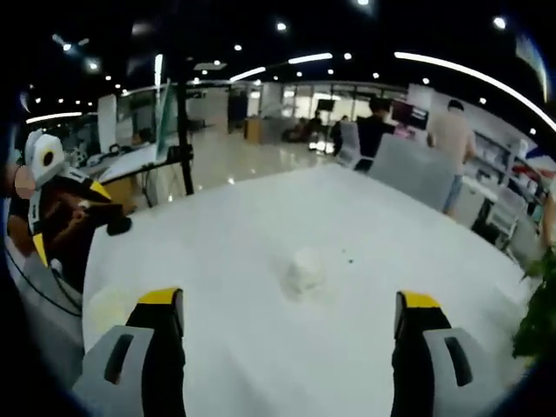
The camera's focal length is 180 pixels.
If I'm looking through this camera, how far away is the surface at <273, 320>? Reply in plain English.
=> It's 0.25 m away.
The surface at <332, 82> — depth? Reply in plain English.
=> 4.52 m, roughly.
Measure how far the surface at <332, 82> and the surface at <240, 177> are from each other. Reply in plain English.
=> Straight line: 4.31 m.
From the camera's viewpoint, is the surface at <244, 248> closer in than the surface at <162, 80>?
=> Yes
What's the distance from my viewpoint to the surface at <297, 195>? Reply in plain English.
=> Around 0.64 m.
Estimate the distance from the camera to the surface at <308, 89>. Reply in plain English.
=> Estimated at 4.82 m.
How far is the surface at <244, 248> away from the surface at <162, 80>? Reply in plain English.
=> ~6.68 m
